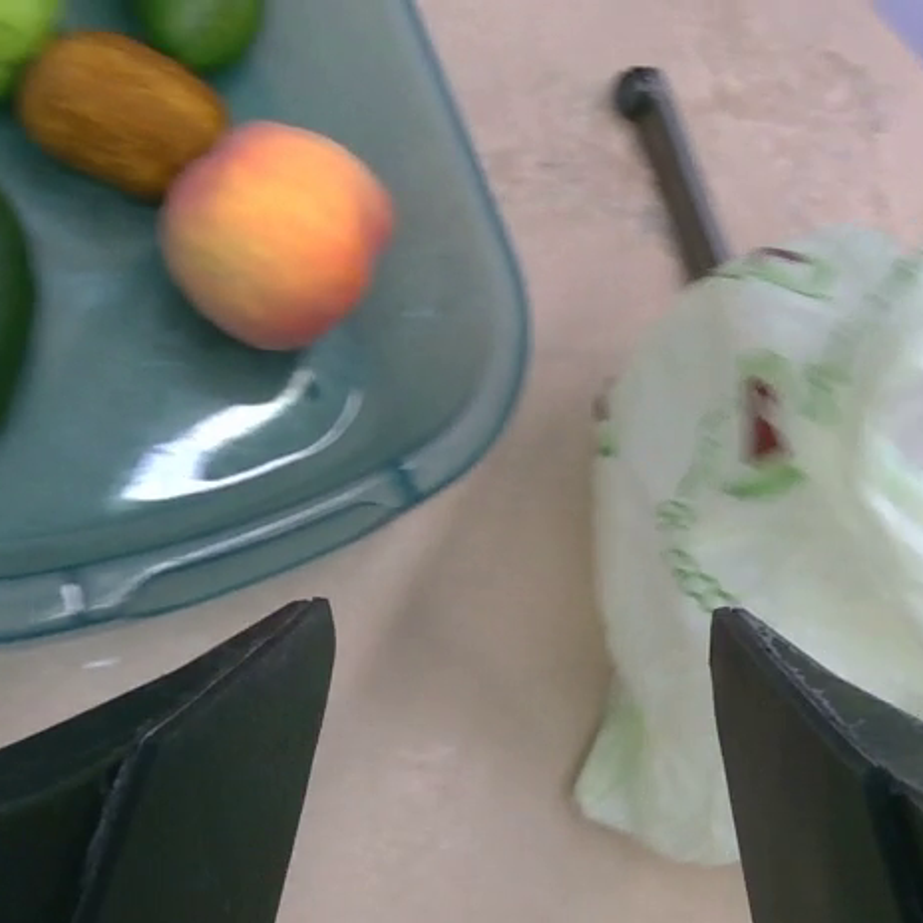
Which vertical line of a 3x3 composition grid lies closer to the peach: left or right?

Left

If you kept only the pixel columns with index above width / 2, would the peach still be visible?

No

